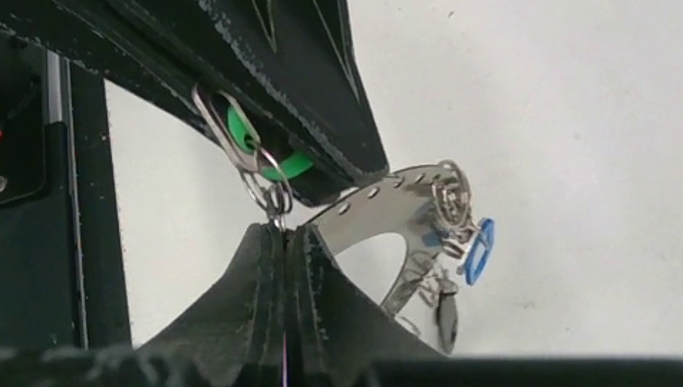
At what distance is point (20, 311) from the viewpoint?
38.5cm

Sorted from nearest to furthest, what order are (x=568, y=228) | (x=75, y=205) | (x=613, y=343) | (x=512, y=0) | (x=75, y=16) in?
1. (x=75, y=16)
2. (x=613, y=343)
3. (x=568, y=228)
4. (x=75, y=205)
5. (x=512, y=0)

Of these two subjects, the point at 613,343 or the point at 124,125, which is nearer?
the point at 613,343

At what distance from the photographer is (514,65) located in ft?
1.47

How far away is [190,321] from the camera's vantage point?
3.41 inches

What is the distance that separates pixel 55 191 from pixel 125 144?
0.198ft

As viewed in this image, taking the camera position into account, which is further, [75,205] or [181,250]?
[75,205]

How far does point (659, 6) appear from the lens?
0.46m

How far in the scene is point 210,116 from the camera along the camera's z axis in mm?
125

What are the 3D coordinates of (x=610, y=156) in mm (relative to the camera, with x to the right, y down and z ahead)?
(169, -25, 407)

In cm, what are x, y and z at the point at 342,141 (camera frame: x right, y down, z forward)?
(-0.1, -1.2, 13.3)

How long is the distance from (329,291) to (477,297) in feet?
0.94

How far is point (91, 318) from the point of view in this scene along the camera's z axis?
0.39m

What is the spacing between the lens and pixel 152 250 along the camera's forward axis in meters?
0.40

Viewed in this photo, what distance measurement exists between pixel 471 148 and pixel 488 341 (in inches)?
5.08

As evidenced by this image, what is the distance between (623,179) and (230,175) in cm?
25.3

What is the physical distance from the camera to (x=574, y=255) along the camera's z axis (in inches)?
14.86

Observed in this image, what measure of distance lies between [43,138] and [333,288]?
1.373 feet

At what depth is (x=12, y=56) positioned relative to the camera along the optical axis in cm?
45.2

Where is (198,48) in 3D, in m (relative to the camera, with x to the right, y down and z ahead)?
(-0.028, -0.028, 0.114)

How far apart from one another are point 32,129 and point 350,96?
0.39 m

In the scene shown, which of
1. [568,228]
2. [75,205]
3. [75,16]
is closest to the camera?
[75,16]
